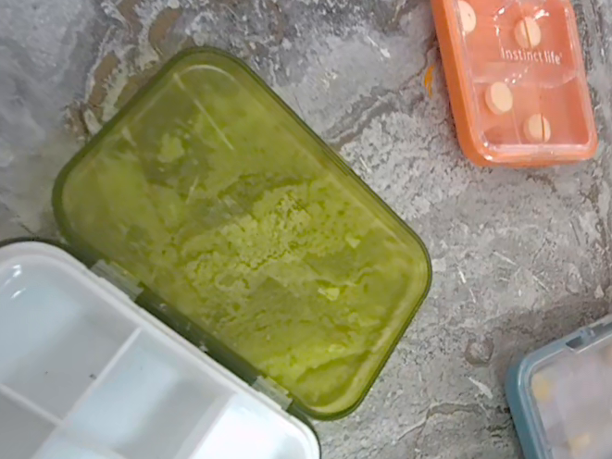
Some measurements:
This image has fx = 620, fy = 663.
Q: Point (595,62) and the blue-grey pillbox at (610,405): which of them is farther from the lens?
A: point (595,62)
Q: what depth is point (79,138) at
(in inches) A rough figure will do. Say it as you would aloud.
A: eight inches
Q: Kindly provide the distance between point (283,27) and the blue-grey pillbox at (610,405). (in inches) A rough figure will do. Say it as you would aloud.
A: seven inches
